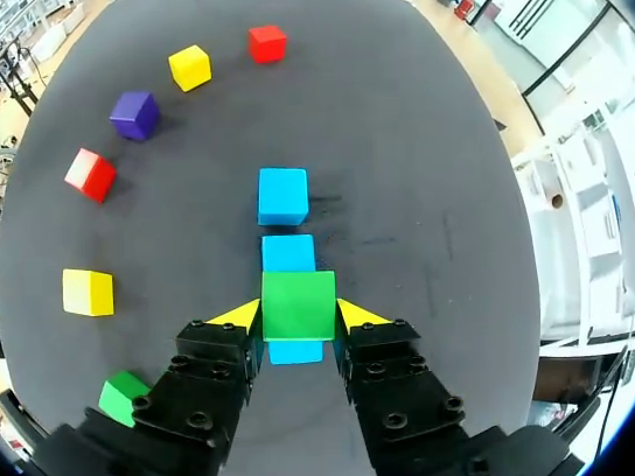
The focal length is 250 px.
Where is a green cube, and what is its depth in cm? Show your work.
Location: (298, 305)
Endpoints: (261, 307), (335, 305)
Apparent span = √((335 - 261)² + (307 - 305)²) = 74 px
True span ≈ 3.0 cm
Depth = focal length × true span / apparent span = 250 × 3.0 / 74 = 10.1 cm
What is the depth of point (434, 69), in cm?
28.3
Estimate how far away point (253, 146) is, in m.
0.189
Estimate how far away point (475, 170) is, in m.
0.234
